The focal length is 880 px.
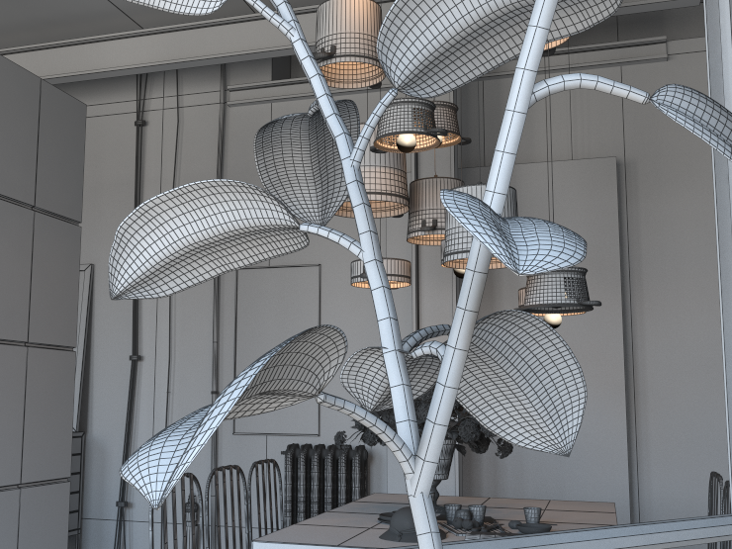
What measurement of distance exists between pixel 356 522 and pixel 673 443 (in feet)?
10.8

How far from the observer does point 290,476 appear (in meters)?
6.37

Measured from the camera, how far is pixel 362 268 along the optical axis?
180 inches

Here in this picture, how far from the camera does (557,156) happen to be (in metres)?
6.54

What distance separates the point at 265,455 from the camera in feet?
22.3

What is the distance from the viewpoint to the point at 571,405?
53 centimetres

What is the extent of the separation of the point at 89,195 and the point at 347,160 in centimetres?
748

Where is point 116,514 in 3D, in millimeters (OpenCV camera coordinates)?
(-2040, 1965, 7037)

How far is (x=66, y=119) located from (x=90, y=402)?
2702 millimetres

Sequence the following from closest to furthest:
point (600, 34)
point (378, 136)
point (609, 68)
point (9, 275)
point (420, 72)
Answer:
point (420, 72), point (378, 136), point (9, 275), point (609, 68), point (600, 34)

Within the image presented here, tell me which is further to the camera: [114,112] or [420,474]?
[114,112]

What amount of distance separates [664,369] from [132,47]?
466 centimetres

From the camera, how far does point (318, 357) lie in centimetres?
33

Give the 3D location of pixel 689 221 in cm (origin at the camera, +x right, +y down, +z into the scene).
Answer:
(224, -37, 625)

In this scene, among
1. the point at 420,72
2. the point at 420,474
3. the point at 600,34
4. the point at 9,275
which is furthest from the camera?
the point at 600,34

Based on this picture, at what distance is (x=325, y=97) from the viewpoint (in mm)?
496

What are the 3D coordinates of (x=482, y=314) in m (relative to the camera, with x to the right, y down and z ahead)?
(0.83, 0.28, 6.35)

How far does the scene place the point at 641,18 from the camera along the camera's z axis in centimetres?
699

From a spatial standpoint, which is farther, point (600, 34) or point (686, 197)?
point (600, 34)

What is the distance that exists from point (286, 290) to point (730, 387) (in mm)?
6113

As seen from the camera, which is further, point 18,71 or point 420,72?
point 18,71

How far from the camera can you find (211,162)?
286 inches

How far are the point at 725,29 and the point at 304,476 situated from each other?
5731mm
